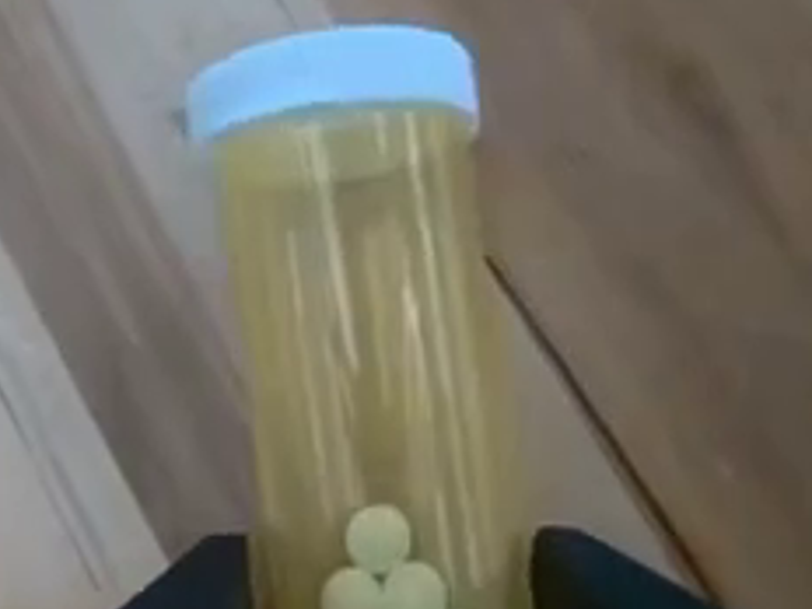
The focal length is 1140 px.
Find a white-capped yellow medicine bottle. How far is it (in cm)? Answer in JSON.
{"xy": [334, 113], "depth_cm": 9.9}
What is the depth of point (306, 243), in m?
0.100
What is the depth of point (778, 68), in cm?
10.6
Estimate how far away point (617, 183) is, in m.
0.109
